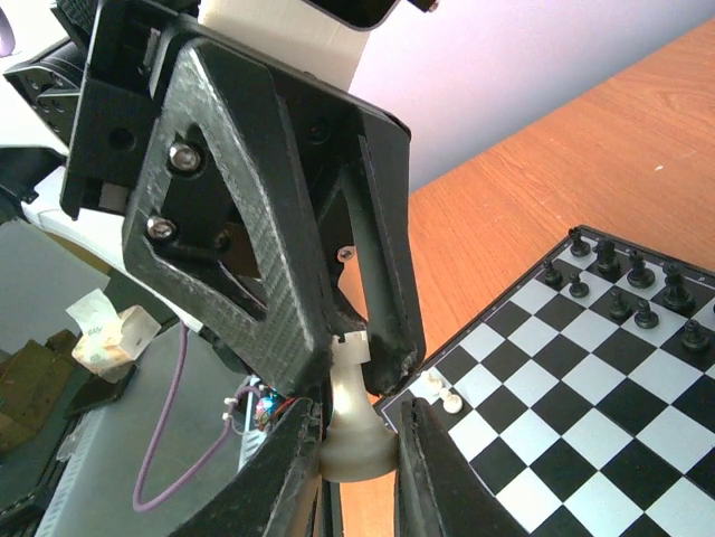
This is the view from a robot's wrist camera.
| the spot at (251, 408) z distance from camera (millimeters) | 538 |
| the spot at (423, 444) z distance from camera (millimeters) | 69 |
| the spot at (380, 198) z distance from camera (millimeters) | 108 |
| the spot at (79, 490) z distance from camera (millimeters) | 623 |
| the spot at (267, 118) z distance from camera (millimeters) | 94 |
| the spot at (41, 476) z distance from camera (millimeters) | 711 |
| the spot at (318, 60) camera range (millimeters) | 136 |
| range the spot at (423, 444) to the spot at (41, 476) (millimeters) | 889 |
